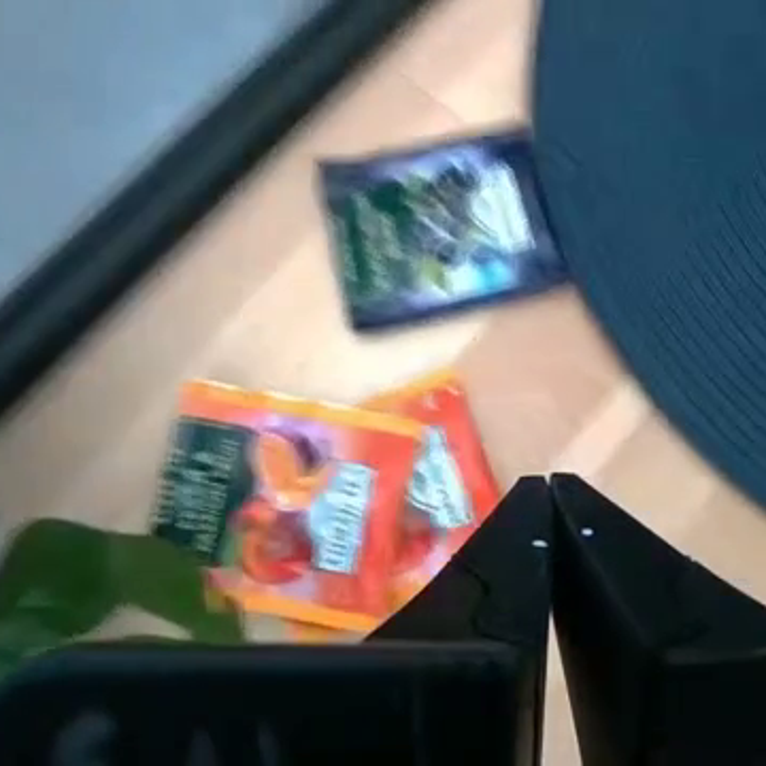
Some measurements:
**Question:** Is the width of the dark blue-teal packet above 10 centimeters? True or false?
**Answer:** False

